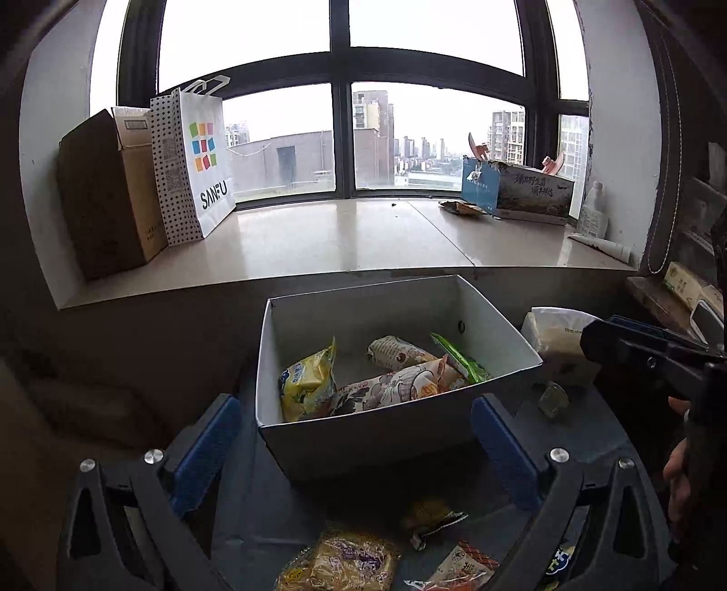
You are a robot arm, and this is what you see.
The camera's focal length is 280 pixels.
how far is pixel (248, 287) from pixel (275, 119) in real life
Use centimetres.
67.3 cm
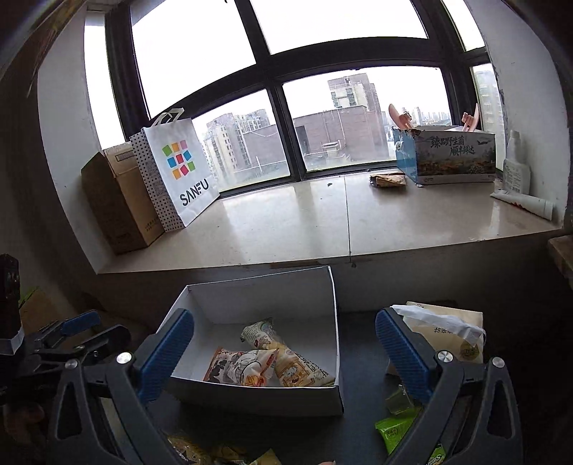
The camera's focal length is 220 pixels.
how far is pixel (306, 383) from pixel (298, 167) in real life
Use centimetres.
76.3 cm
